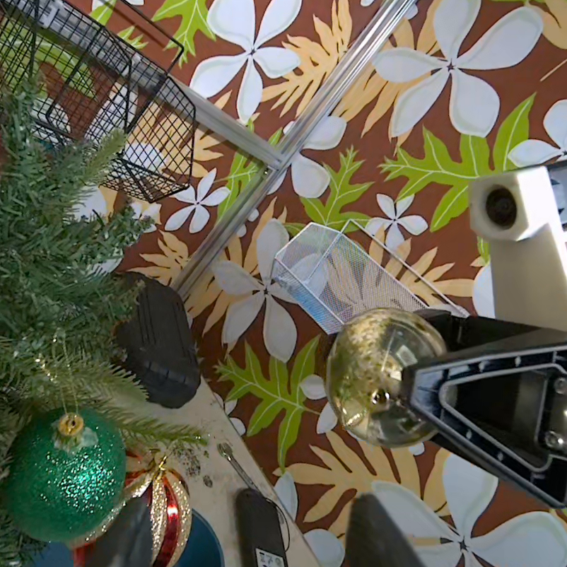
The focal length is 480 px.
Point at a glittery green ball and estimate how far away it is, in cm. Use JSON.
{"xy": [63, 485], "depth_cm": 21.4}
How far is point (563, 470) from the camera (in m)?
0.190
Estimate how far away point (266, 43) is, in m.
0.759
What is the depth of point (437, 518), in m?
0.735
